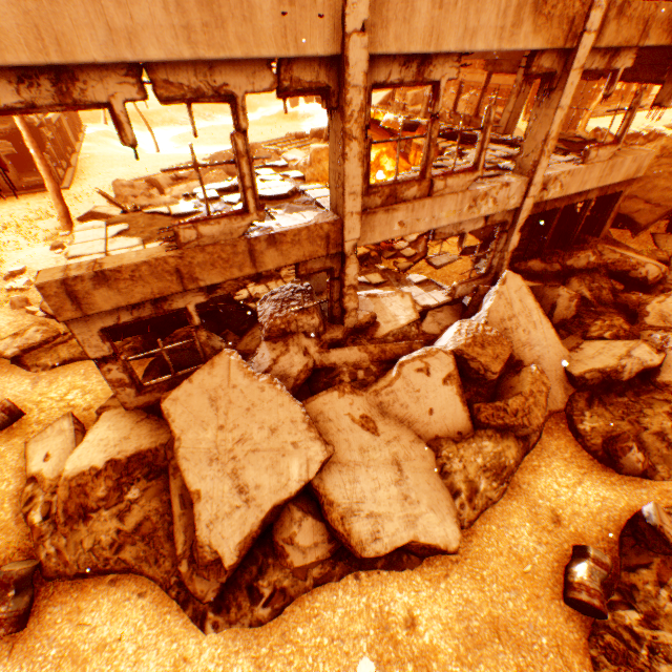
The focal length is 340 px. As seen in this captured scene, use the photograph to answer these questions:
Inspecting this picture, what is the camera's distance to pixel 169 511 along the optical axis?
5852 millimetres

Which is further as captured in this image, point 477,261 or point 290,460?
point 477,261

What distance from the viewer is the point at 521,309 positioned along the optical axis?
27.1 ft

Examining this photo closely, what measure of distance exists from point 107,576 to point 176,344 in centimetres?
420

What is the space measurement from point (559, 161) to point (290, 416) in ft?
32.6

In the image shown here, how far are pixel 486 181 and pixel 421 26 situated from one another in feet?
12.3

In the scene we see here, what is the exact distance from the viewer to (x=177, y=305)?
5.88 m

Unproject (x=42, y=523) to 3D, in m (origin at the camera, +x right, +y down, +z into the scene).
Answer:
(-5.19, 3.32, 5.95)

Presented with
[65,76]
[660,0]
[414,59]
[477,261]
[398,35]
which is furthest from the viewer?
[477,261]

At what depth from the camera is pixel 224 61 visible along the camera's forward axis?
4262 millimetres

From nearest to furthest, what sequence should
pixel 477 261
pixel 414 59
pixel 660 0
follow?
1. pixel 414 59
2. pixel 660 0
3. pixel 477 261

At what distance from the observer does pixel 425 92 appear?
53.9 feet

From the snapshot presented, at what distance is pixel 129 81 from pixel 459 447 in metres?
7.65

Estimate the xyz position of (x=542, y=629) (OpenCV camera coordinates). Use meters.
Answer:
(3.09, 4.39, 5.03)

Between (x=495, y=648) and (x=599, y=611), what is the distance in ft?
5.35

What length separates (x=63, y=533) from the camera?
580 centimetres

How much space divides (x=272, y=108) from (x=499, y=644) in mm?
70537

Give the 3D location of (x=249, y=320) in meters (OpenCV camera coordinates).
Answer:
(-2.50, -0.44, 9.68)

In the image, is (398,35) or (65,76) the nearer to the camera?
(65,76)

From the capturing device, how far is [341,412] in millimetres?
6582

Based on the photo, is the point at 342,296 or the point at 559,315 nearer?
the point at 342,296

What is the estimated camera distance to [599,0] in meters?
5.99

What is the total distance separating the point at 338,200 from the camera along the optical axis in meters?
6.15
